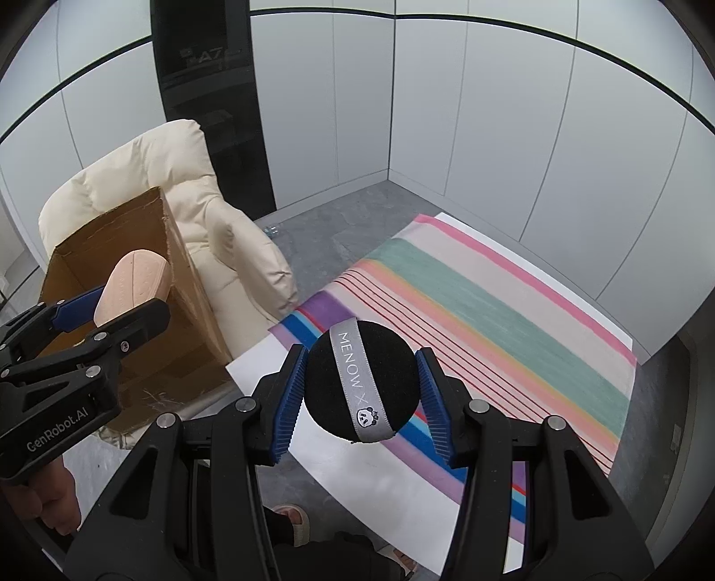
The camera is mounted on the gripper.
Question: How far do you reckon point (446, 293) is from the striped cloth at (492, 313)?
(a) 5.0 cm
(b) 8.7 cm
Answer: b

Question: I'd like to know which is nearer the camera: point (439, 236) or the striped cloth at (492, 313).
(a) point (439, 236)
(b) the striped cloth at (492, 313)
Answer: b

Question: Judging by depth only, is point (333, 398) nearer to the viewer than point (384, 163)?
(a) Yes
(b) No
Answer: a

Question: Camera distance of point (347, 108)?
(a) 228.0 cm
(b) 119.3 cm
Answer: b

